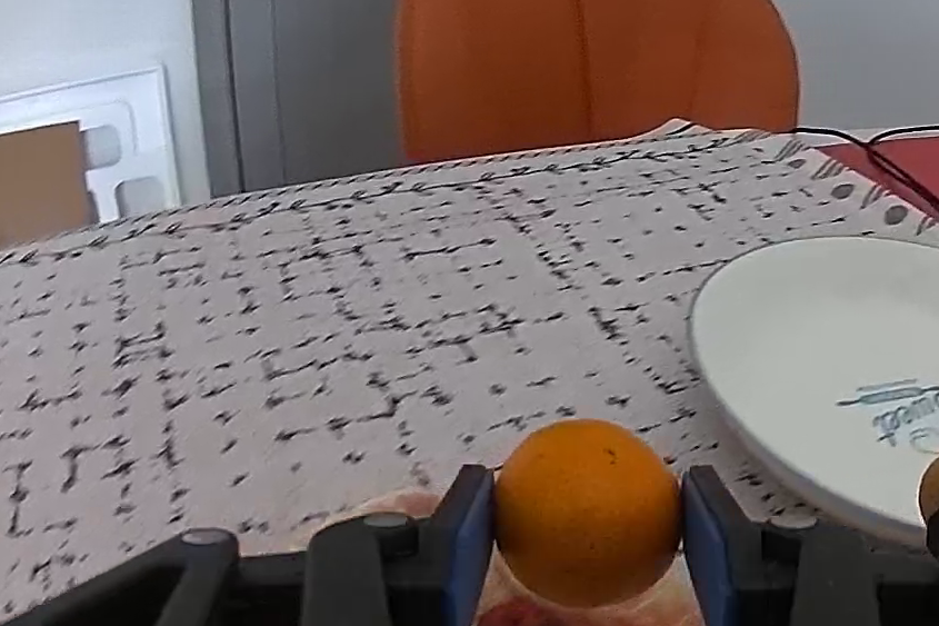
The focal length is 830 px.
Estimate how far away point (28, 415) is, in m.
0.289
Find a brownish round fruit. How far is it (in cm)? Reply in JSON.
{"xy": [586, 497], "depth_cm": 13.3}
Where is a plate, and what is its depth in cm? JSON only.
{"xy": [851, 361], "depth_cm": 36.0}
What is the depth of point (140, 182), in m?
1.501
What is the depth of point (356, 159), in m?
1.732
